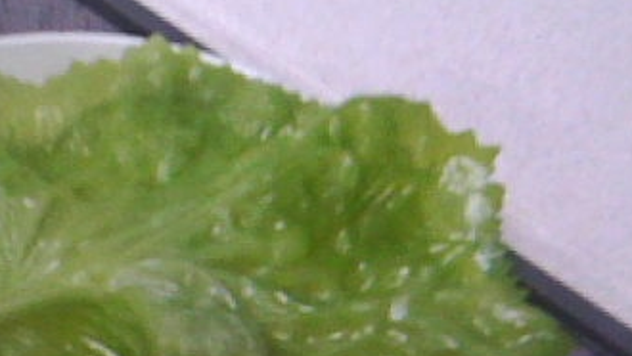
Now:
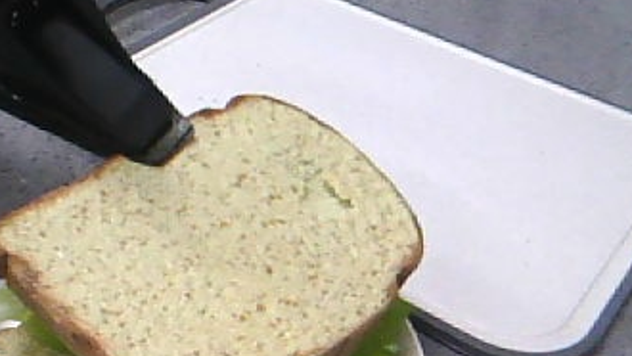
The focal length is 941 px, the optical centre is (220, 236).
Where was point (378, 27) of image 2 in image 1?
out of view
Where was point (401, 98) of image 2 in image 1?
out of view
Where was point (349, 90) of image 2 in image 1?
out of view
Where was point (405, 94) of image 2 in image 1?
out of view
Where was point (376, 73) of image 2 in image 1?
out of view
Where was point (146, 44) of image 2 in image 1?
out of view
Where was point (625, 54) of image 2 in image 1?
out of view
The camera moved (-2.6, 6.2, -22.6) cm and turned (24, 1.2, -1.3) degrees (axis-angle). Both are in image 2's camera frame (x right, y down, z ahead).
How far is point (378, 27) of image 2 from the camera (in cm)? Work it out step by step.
In image 1: out of view, so can't triangulate
Depth ~ 62.5 cm
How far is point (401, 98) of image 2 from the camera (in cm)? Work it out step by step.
In image 1: out of view, so can't triangulate
Depth ~ 55.6 cm
